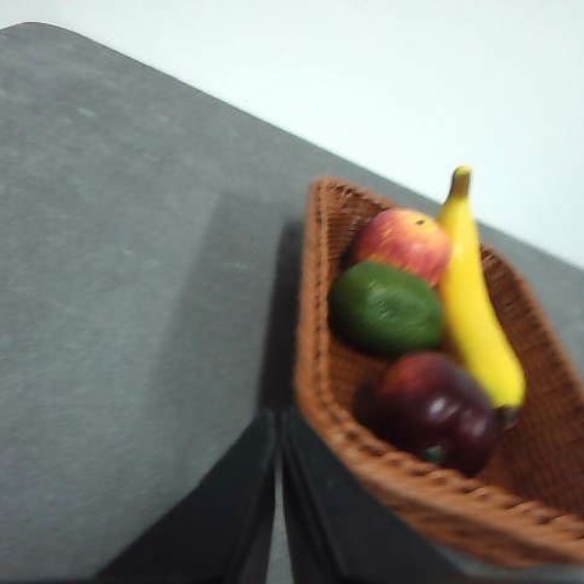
Is it an upward or downward move in the gripper's image to point at the wicker basket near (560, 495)?
down
Quick sanity check: is the yellow banana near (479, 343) closer than 50 cm to the end effector tips?
yep
Estimate the left/right move needed to align the gripper with the wicker basket. In centimeters, please.
15.3 cm to the right
What's the forward offset of the wicker basket from the fingertips along the tool axis (centimeters)?
14.1 cm
